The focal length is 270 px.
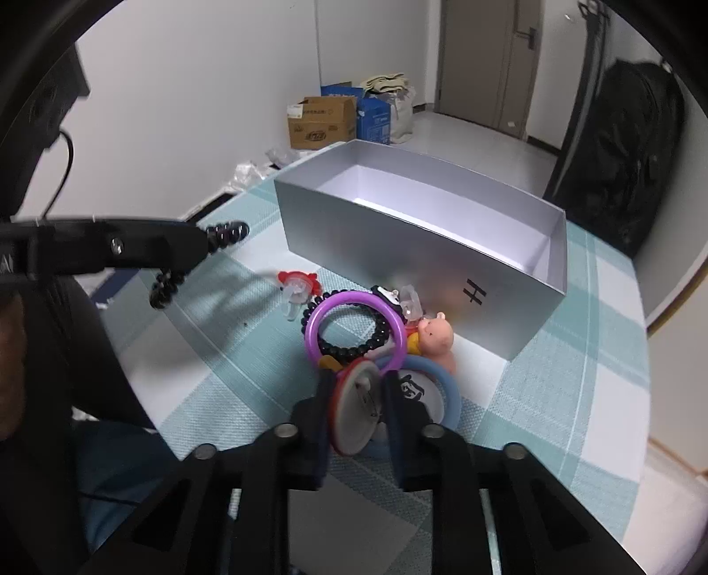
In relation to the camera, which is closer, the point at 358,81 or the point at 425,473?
the point at 425,473

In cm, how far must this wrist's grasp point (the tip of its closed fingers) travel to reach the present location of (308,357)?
3.8

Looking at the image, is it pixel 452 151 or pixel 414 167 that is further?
pixel 452 151

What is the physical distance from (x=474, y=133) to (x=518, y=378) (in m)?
2.177

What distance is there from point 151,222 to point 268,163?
119.5cm

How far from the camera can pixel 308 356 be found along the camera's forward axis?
0.460 ft

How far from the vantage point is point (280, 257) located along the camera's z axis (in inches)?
7.94

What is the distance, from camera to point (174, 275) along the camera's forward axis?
0.094 metres

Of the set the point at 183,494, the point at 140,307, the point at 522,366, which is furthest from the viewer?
the point at 140,307

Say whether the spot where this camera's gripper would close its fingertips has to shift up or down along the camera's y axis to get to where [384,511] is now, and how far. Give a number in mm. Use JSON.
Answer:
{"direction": "down", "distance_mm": 58}

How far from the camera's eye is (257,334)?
0.525 ft

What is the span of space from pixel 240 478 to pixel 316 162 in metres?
0.199

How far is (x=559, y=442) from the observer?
0.364 feet

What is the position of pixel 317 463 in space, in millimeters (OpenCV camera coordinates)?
(-12, 44, 67)

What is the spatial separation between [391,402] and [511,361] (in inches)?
3.76

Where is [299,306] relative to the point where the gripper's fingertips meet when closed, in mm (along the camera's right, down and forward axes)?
(-40, -37, 44)

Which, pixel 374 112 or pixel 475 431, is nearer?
pixel 475 431

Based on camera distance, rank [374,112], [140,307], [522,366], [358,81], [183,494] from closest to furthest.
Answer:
[183,494], [522,366], [140,307], [374,112], [358,81]

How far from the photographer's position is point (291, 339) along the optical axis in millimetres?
158

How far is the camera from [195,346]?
15.3cm

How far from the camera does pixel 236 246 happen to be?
0.689ft

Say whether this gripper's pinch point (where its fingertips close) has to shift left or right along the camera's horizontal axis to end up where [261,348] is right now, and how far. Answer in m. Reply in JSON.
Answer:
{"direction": "left", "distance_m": 0.060}

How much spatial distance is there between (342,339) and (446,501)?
11.6 cm

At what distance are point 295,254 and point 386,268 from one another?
0.270 feet

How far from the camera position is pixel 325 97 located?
3.047ft

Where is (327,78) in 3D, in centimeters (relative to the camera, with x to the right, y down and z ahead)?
(-16.8, -115.7, 101.6)

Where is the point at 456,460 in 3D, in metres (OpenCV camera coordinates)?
(0.026, 0.041, 0.062)
